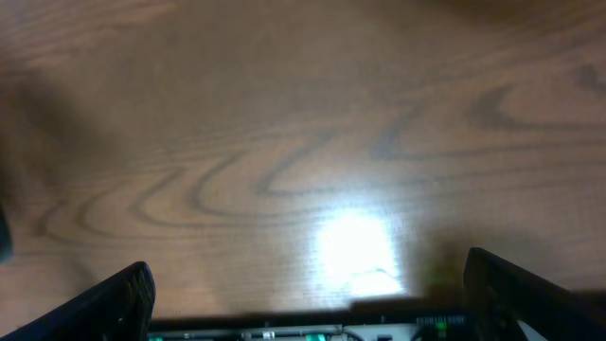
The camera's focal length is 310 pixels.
Operator: From the camera, how far is the point at column 151, row 147, in millimeters?
Robot: roughly 385 mm
Operator: How far away does the point at column 209, row 110 sit from the point where this was shot, in millimeters?
Robot: roughly 351 mm
Operator: The point at column 491, row 129 is how far from the camera, in millimeters?
Robot: roughly 272 mm
Operator: From this vantage point, how far off is the point at column 586, row 88, in millimeters?
Robot: roughly 247 mm
Operator: Where along the depth axis is the point at column 339, row 61, counting from the camera, in millimeters?
Robot: roughly 300 mm
